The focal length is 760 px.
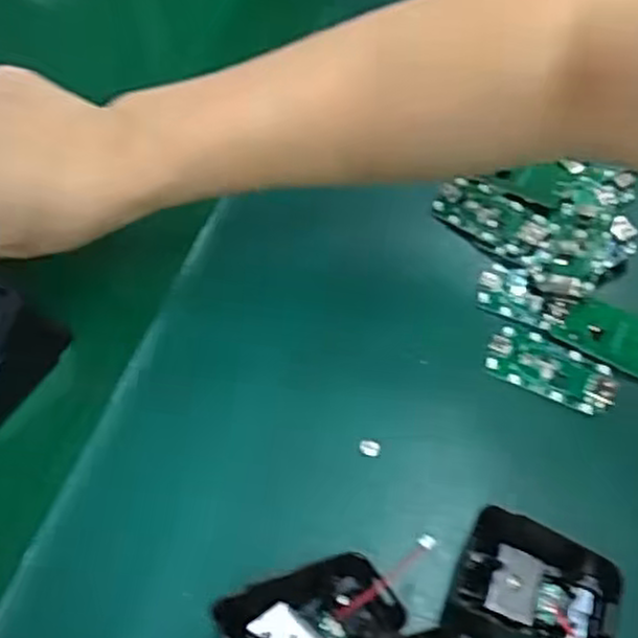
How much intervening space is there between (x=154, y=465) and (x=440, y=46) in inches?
8.47

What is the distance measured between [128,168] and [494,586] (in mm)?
223

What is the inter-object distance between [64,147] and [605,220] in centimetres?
26.7

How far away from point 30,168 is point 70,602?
0.579 feet

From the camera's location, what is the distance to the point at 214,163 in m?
0.327

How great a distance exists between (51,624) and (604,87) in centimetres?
29.7

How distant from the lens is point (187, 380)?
1.211ft

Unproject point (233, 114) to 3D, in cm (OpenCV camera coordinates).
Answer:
(-3.1, -7.9, 32.0)

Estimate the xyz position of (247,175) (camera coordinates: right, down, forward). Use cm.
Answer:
(-2.7, -5.8, 33.2)

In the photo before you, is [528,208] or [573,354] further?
[528,208]

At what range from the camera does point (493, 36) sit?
294 millimetres

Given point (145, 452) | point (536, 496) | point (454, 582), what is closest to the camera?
point (454, 582)

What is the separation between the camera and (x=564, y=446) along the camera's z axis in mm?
394

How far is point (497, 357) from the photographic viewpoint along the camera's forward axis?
0.370m

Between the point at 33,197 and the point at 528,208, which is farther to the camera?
the point at 528,208

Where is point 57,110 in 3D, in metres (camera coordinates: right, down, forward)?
(-0.108, -0.085, 0.350)

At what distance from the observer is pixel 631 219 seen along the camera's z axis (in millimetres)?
405

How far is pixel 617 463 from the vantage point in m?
0.387

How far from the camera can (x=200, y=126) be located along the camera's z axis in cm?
32.1

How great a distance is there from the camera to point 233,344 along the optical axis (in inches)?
15.10

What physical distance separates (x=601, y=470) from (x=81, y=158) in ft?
0.954

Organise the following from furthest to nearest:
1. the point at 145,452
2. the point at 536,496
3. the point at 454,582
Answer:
the point at 536,496
the point at 145,452
the point at 454,582

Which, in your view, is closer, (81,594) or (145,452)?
(81,594)
